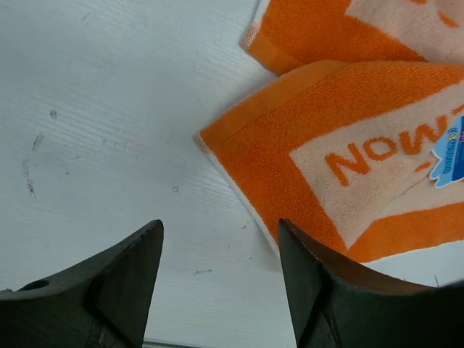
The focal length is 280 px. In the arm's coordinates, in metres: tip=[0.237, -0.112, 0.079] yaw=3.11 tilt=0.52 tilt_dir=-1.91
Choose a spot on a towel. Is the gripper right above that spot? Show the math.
Towel: pixel (292, 34)
Where the gripper would land: (208, 178)
Offset right in the image: about 0.058 m
Offset up in the image: about 0.099 m
Image right, in the arm's axes = (cos(yaw), sin(yaw)) = (cos(3.11), sin(3.11)) = (-1.000, 0.032)
Image up, in the arm's axes = (-sin(yaw), cos(yaw)) = (-0.032, -1.000)
Move = offset right * image right + offset up * image up = 0.058 * (-1.000, 0.032) + 0.099 * (-0.032, -1.000) = (-0.061, -0.097) m
New position = tip + move = (0.237, -0.112) + (-0.061, -0.097) = (0.176, -0.209) m
Length of the move = sqrt((-0.061)^2 + (-0.097)^2) = 0.115 m
Lined up (within 0.02 m)? 0.115 >= 0.02, so no
